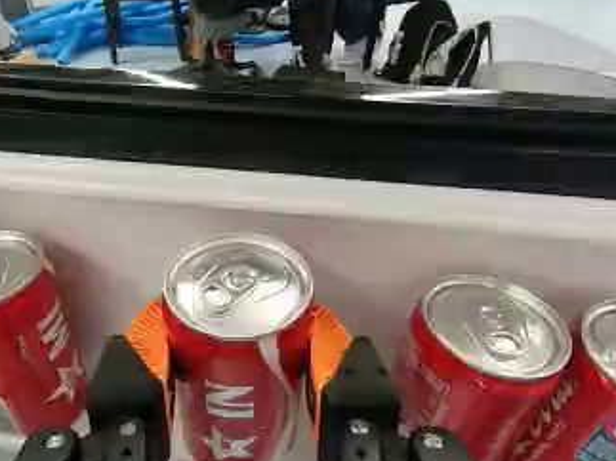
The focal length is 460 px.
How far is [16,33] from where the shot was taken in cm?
273.2

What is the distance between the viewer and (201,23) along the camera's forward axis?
92.19 inches

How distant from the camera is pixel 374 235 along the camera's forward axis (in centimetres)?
22.7

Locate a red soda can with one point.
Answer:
(2, 332)

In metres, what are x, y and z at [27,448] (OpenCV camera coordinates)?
(-0.074, 0.058, 0.109)

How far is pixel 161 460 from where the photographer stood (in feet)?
0.43

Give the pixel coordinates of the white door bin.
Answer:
(92, 204)

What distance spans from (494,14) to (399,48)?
233.5cm

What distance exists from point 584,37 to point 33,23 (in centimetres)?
409.4

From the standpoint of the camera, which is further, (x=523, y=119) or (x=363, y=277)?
(x=363, y=277)

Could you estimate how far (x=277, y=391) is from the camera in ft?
0.59

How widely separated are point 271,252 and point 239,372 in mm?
50

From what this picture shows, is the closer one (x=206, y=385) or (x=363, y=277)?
(x=206, y=385)

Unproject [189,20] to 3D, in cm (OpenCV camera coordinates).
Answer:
(-70.0, -124.2, 264.8)

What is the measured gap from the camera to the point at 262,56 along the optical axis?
3.00 metres

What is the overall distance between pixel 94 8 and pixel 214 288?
11.260ft

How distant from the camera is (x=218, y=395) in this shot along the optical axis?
6.78 inches

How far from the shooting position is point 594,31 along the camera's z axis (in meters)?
4.11
